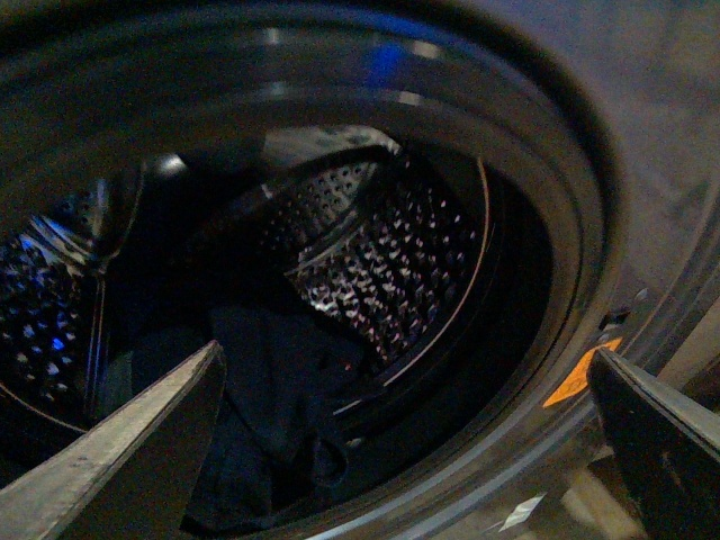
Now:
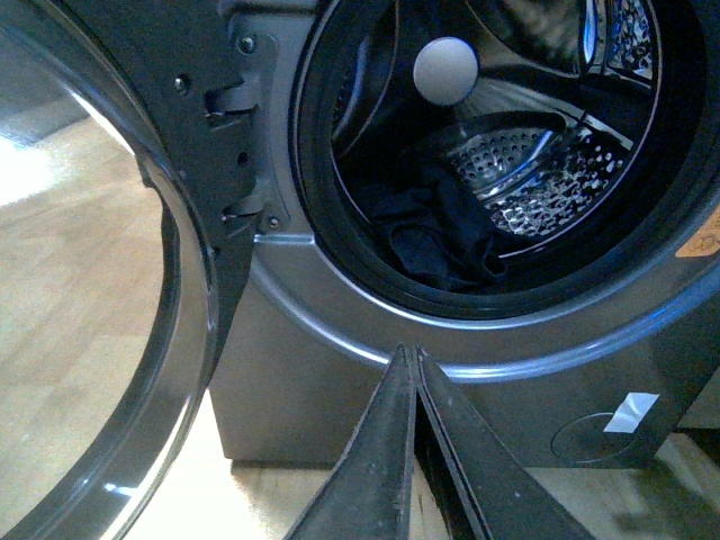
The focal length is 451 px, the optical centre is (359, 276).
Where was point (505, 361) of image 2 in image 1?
out of view
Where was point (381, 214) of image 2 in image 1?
hidden
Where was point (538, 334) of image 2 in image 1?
[412, 513]
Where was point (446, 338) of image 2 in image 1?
out of view
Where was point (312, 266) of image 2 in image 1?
out of view
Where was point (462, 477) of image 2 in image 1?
on the gripper
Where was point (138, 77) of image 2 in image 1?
out of view
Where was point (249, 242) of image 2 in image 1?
out of view
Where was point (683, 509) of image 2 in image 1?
out of view
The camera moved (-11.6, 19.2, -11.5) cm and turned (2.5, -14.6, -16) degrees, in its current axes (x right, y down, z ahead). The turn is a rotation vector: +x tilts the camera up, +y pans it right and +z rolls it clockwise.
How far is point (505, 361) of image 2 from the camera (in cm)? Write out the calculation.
Match in image 1: out of view, so can't triangulate
Depth: about 52.4 cm
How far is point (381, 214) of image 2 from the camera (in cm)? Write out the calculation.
Match in image 1: hidden, so can't triangulate
Depth: about 51.7 cm
